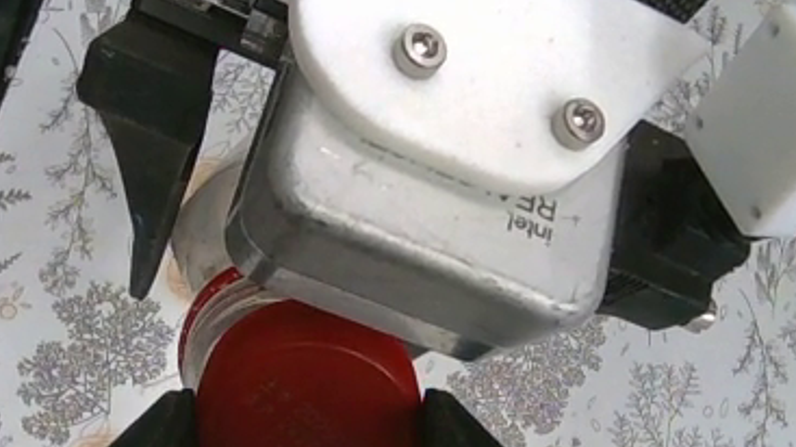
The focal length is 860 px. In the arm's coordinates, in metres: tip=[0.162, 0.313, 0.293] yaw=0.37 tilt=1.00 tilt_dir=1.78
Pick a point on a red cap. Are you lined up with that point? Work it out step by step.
Red cap: at (306, 430)
Going straight down, the gripper lands at: (309, 411)
Offset right in the image ~ -0.002 m
Offset up in the image ~ -0.003 m
Image right, in the arm's axes = (cos(yaw), sin(yaw)) = (cos(0.37), sin(0.37)) = (0.932, 0.362)
Image up, in the arm's axes = (-sin(yaw), cos(yaw)) = (-0.362, 0.932)
Move = offset right * image right + offset up * image up = -0.002 * (0.932, 0.362) + (-0.003) * (-0.362, 0.932) = (-0.001, -0.004) m
Target = tip + move = (0.162, 0.313) + (-0.001, -0.004) = (0.161, 0.309) m
Distance to move = sqrt((-0.001)**2 + (-0.004)**2) = 0.004 m
Lined up (within 0.02 m)? 0.004 < 0.02, so yes
